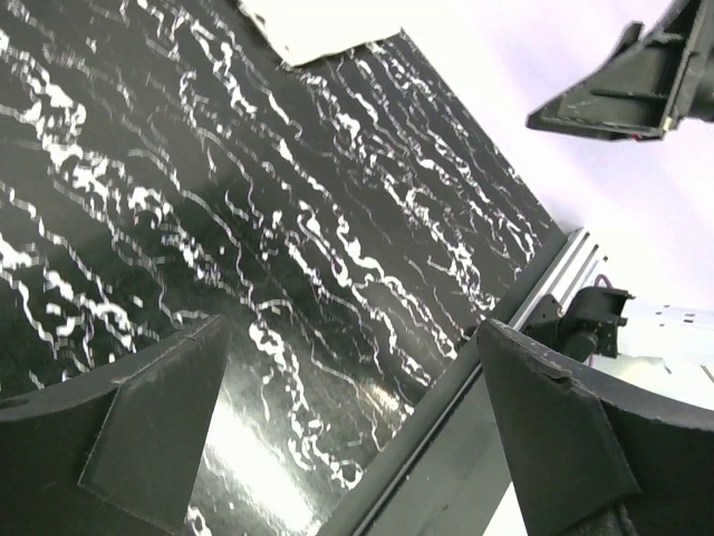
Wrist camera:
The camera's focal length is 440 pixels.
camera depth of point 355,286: 55.1 centimeters
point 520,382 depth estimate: 11.4 centimeters
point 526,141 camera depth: 80.8 centimeters
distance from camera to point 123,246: 43.7 centimeters
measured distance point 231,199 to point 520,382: 45.6 centimeters
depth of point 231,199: 51.1 centimeters
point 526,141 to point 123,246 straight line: 69.9 centimeters
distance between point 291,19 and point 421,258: 40.9 centimeters
